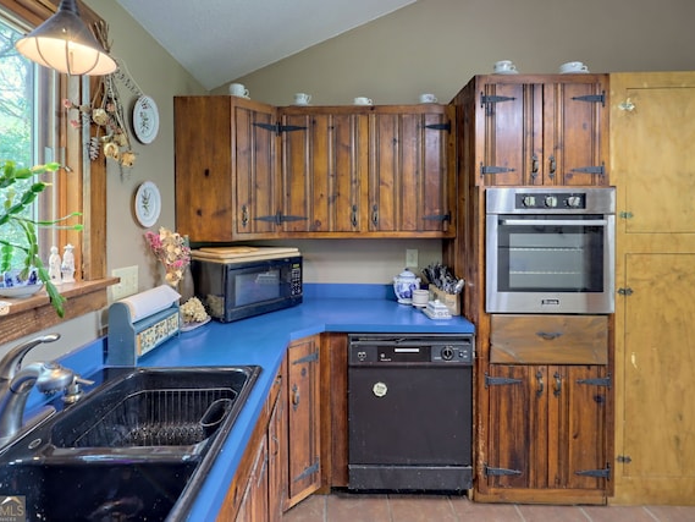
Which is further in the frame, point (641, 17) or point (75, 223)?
point (641, 17)

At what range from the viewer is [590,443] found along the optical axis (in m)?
2.10

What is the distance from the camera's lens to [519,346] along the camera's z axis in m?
2.09

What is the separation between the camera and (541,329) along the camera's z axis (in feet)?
6.84

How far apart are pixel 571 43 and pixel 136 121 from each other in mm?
2565

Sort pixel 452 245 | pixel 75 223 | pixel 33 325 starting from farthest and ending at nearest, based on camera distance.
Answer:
pixel 452 245 → pixel 75 223 → pixel 33 325

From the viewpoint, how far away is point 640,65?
2633 millimetres

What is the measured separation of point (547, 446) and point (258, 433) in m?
1.55

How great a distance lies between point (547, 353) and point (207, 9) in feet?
7.48

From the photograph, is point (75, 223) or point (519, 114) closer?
point (75, 223)

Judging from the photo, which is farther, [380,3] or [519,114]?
[380,3]

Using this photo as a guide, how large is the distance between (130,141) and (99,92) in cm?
26

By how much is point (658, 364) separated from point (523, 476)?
87cm

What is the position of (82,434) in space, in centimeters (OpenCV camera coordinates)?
(-71, 46, 110)

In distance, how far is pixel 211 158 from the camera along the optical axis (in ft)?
7.18

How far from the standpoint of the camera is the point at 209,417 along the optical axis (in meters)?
1.20

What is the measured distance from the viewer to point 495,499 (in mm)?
2144

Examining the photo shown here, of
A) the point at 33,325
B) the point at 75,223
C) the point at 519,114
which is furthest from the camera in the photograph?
the point at 519,114

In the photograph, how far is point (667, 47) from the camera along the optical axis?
8.61ft

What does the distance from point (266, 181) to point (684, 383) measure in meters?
2.38

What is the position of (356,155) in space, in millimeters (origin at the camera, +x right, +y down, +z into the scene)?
(48, -602, 2406)

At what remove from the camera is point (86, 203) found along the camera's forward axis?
1.42m

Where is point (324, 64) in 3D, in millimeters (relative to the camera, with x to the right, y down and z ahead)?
(-151, -1267, 2702)
